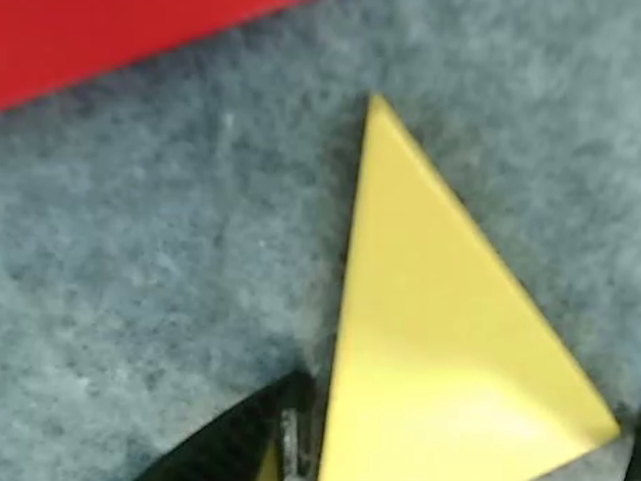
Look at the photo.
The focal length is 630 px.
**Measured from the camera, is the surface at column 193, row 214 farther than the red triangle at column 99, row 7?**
Yep.

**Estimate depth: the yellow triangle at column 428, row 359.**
4.0 inches.

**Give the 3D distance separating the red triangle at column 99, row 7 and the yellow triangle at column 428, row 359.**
2.7 inches.

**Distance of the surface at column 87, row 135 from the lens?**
3.9 inches.

